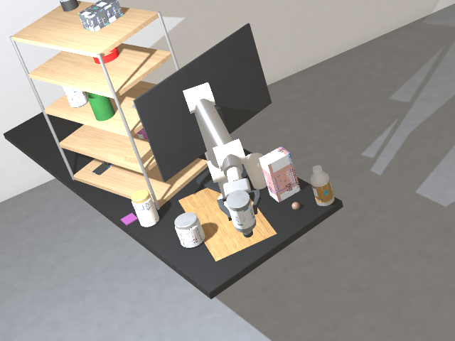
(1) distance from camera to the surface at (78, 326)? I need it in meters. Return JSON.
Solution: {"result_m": 4.37}
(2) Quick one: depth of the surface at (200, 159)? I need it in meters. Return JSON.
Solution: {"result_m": 3.56}
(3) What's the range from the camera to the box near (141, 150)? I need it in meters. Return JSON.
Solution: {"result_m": 3.35}
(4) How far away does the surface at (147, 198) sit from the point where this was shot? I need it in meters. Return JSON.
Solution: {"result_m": 3.26}
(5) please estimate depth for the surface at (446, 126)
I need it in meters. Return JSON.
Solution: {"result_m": 4.90}
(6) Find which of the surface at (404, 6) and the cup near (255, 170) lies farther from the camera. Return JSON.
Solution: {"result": "surface at (404, 6)"}
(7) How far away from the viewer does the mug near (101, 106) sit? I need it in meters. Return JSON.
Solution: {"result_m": 3.31}
